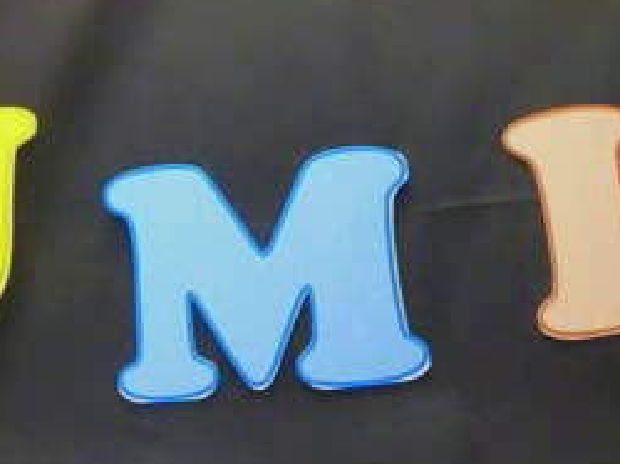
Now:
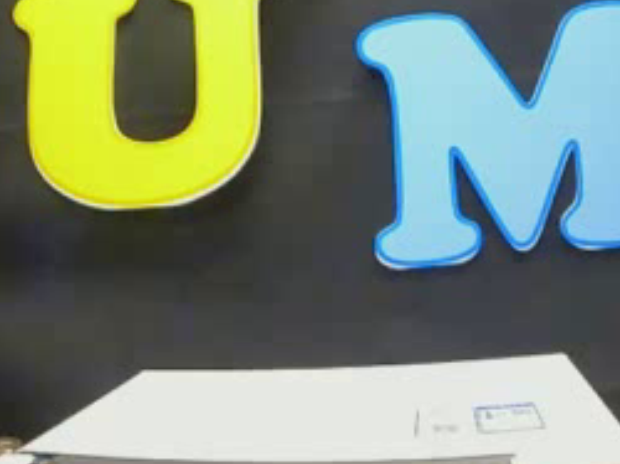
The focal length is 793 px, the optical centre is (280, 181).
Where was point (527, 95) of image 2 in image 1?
[263, 243]
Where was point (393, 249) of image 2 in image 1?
[134, 385]
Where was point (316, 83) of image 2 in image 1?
[73, 226]
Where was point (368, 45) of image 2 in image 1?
[114, 195]
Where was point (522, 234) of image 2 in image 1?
[257, 374]
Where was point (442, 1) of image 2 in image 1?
[188, 150]
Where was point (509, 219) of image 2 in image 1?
[244, 360]
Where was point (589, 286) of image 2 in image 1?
[330, 420]
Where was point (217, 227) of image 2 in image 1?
out of view
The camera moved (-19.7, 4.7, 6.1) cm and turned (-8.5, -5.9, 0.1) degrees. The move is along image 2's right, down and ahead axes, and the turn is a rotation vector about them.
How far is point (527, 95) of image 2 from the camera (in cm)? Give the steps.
Match in image 1: (263, 243)
Lens distortion: too large to triangulate
Depth by eye ≈ 82.4 cm
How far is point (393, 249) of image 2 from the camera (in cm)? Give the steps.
Match in image 1: (134, 385)
Lens distortion: too large to triangulate
Depth by eye ≈ 83.1 cm
